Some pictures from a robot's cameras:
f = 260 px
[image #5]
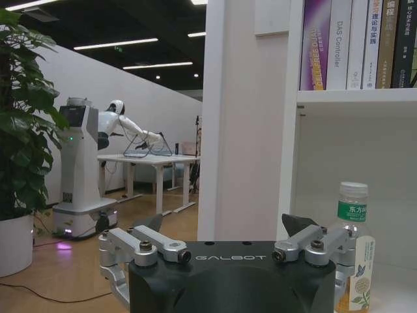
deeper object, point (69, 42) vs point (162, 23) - Point (69, 42)
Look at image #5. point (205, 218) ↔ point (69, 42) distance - 7.69 metres
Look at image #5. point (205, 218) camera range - 0.72 metres
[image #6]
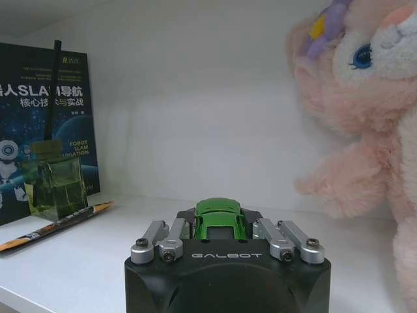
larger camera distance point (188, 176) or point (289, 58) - Point (188, 176)
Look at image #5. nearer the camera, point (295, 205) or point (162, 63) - Point (295, 205)
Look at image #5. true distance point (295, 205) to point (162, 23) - 5.69 metres
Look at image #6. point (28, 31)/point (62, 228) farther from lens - Point (28, 31)
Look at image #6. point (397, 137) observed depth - 0.20 metres
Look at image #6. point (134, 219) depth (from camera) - 0.35 metres
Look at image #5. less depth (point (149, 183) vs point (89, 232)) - Point (89, 232)
